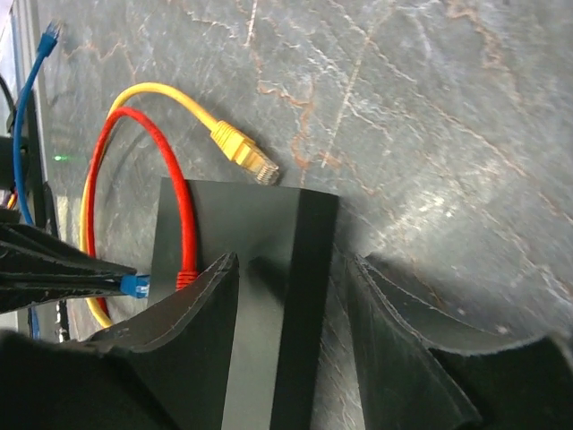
### how far away is the surface at x=4, y=117 from the surface at x=250, y=25
About 52.2 centimeters.

### Need depth of the surface at x=469, y=289 from the camera.
About 12.3 centimeters.

### Which has the larger depth value, the surface at x=342, y=42 or the surface at x=79, y=145?
The surface at x=79, y=145.

